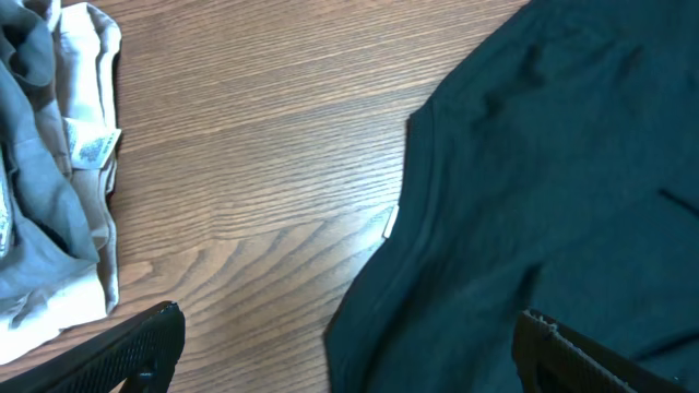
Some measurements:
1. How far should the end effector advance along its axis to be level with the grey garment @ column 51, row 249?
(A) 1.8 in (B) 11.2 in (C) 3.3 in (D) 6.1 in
(C)
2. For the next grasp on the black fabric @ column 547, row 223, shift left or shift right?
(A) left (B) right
(B)
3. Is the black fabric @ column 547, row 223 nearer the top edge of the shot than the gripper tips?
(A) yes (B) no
(A)
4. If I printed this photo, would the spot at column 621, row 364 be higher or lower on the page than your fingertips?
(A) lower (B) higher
(A)
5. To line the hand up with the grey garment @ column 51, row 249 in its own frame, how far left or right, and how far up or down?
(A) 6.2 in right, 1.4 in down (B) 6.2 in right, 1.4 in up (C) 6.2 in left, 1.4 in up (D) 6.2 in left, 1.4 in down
(D)
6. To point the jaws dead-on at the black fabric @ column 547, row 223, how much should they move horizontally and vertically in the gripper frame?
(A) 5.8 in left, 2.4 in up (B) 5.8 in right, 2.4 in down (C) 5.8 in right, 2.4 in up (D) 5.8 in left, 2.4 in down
(B)
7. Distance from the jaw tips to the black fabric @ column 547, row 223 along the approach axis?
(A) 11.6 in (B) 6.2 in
(B)
